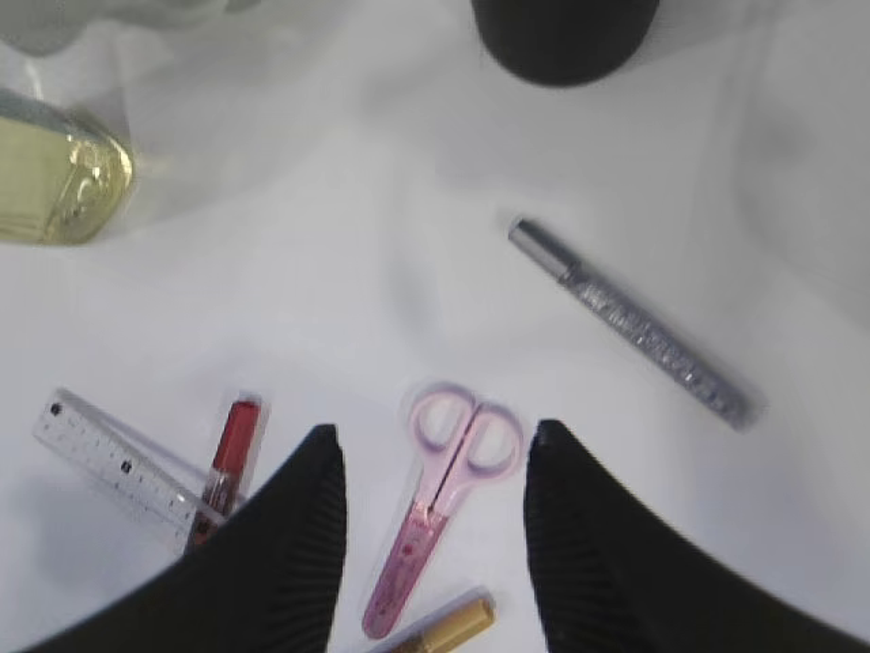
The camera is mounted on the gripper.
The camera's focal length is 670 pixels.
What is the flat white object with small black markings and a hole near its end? A ruler
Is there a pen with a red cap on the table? Yes
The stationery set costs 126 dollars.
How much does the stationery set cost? 126 dollars
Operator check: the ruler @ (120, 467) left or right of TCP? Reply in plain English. Aligning the TCP with the ruler @ (120, 467) requires a shift to the left.
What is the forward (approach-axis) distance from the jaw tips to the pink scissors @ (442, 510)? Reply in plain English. Counting only the direction the gripper points, the pink scissors @ (442, 510) is ahead of the jaw tips by 14.1 cm.
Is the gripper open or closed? Open
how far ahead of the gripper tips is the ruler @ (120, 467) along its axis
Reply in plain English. The axial distance from the jaws to the ruler @ (120, 467) is 17.2 cm.
